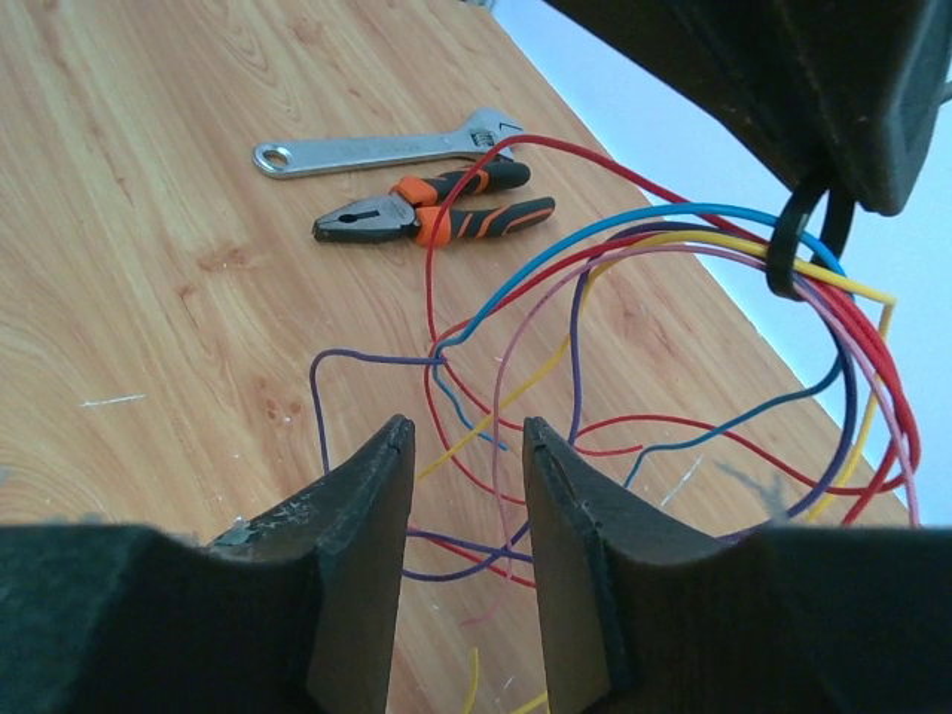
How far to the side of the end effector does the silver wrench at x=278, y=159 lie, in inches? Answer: Left by 4 inches
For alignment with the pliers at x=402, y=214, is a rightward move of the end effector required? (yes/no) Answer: No
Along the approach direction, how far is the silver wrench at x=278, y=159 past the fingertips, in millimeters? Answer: 241 millimeters
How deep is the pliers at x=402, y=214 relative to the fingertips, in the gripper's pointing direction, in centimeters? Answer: 22 centimeters
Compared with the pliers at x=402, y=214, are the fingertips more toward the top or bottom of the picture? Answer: Bottom
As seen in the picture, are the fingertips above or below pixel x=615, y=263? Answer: Below
